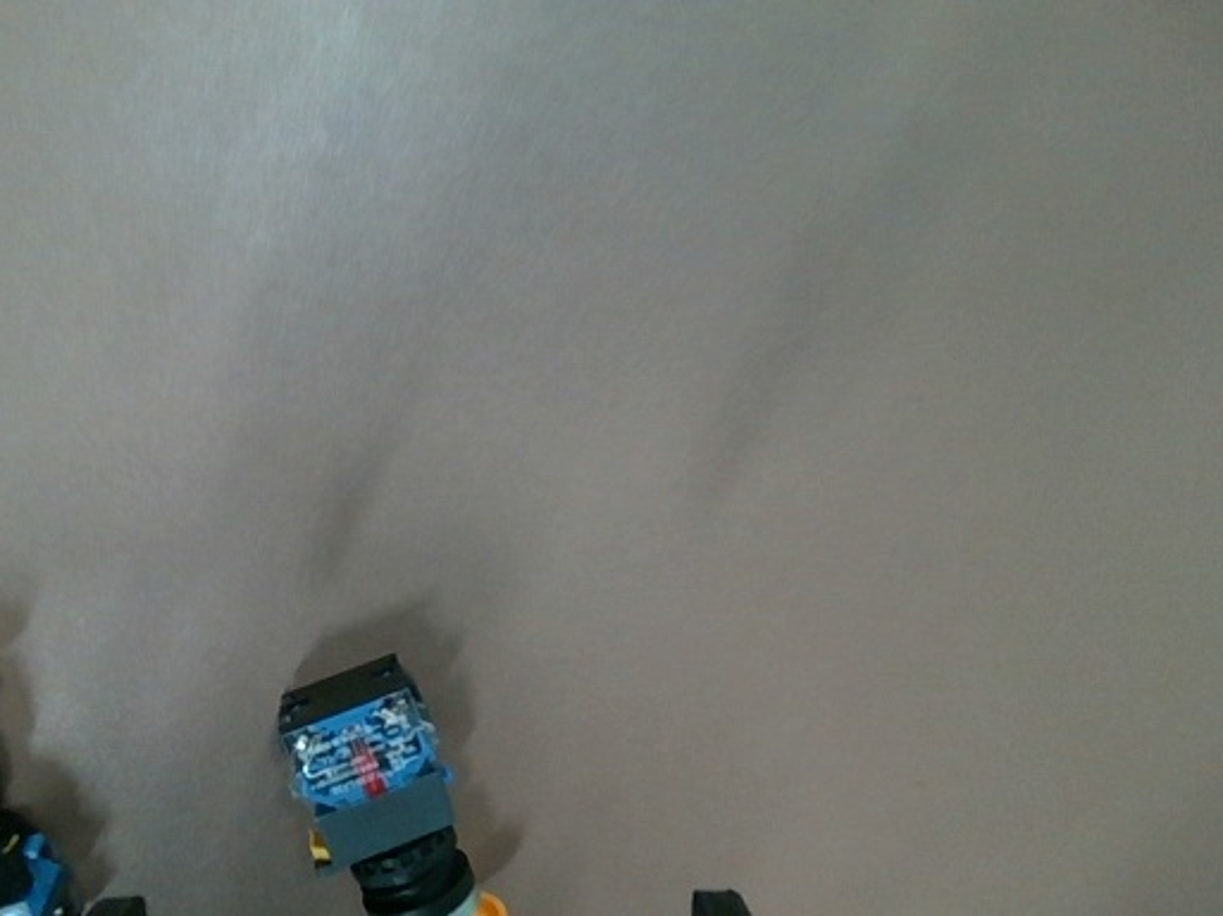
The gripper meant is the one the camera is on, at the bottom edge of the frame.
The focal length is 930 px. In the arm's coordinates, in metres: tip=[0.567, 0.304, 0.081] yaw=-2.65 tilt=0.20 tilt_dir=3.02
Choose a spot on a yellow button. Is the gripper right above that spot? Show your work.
Yellow button: at (387, 821)
Going straight down, the gripper lands at: (394, 770)
Offset right in the image ≈ -0.002 m
Offset up in the image ≈ -0.014 m
Image right, in the arm's axes = (cos(yaw), sin(yaw)) = (cos(-2.65), sin(-2.65)) = (-0.882, -0.472)
Image up, in the arm's axes = (-sin(yaw), cos(yaw)) = (0.472, -0.882)
Move = offset right × image right + offset up × image up = -0.002 × (-0.882, -0.472) + (-0.014) × (0.472, -0.882) = (-0.005, 0.013) m
Goal = tip + move = (0.567, 0.304) + (-0.005, 0.013) = (0.562, 0.317) m
Distance to move = √((-0.005)² + 0.013²) = 0.014 m
Lined up (within 0.02 m)? 0.014 < 0.02, so yes
